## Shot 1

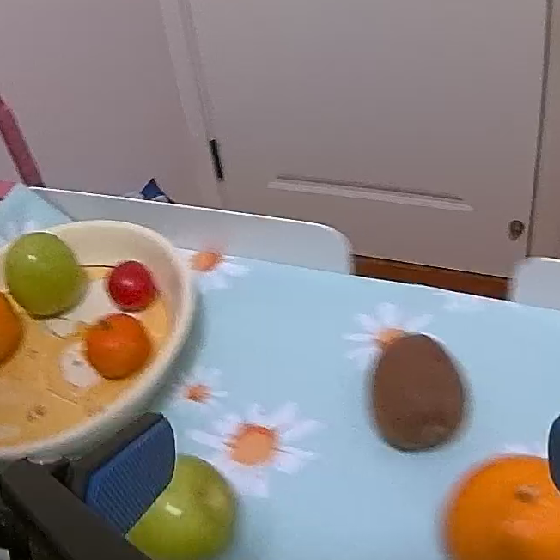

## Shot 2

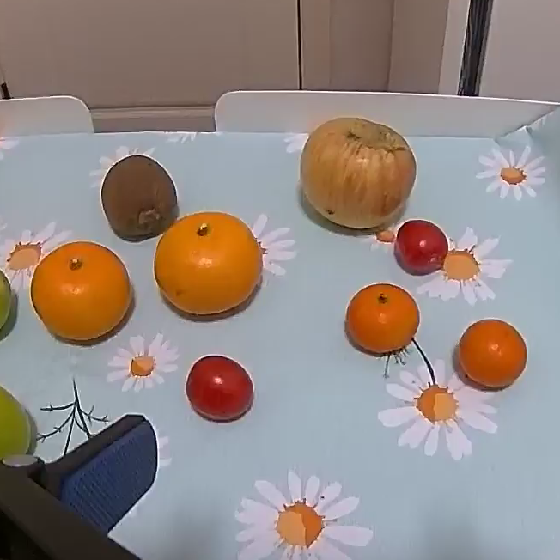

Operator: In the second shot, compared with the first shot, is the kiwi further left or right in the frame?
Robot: left
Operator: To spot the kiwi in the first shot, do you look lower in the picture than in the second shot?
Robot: yes
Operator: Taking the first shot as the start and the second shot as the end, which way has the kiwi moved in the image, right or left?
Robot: left
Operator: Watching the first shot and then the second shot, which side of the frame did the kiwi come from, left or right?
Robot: right
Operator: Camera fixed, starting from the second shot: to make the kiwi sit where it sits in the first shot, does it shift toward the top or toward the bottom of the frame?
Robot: toward the bottom
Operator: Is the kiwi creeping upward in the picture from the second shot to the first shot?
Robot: no
